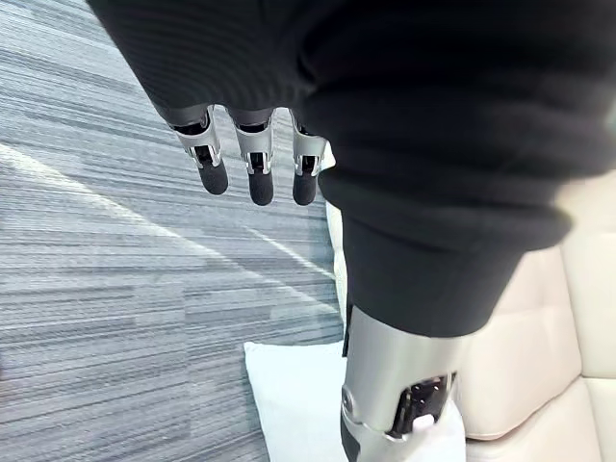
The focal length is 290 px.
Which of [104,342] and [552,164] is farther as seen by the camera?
[104,342]

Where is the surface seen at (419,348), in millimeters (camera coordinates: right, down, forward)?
(23, 24, 63)

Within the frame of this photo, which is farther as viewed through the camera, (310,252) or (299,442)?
(310,252)

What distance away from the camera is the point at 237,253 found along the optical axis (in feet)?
2.186

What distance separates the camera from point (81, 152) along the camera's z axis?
52.8cm

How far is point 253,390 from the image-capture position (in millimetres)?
606

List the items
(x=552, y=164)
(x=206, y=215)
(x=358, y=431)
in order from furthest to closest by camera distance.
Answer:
(x=206, y=215)
(x=358, y=431)
(x=552, y=164)

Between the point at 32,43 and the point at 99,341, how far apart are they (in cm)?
54.4

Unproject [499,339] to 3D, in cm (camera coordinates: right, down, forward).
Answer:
(32.4, 17.7, 51.5)

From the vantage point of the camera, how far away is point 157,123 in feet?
2.041

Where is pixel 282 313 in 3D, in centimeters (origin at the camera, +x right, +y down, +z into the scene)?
(-8.0, 17.9, 70.1)

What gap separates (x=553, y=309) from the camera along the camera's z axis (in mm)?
687

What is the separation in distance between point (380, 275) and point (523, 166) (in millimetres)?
31

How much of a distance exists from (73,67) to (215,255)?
44.0 centimetres

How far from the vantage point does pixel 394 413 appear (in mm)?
75

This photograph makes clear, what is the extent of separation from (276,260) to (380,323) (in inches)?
26.47

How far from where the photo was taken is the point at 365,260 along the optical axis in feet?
0.208

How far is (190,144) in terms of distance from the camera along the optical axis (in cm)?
13.3

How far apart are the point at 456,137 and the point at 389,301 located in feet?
0.112

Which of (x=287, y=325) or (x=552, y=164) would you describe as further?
(x=287, y=325)

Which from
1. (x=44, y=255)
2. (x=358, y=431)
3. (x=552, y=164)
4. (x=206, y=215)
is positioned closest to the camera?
(x=552, y=164)

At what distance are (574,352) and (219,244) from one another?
34.40 inches

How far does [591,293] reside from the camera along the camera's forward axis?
824 millimetres
